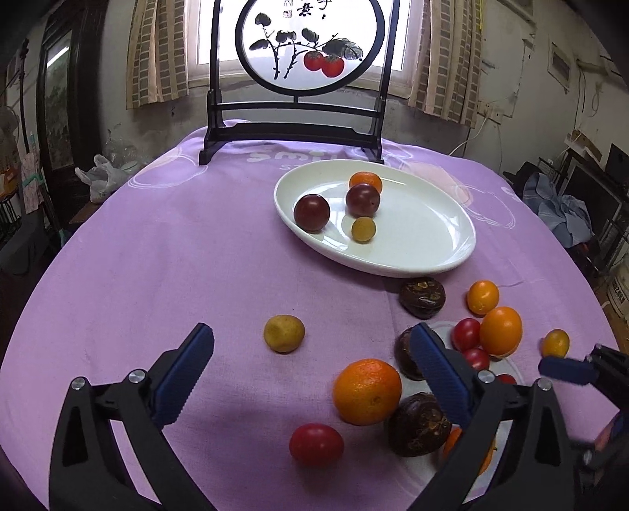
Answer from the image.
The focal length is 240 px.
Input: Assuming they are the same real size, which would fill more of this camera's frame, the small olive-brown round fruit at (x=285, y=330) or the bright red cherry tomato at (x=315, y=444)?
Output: the bright red cherry tomato
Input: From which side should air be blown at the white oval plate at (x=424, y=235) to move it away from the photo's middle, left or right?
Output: left
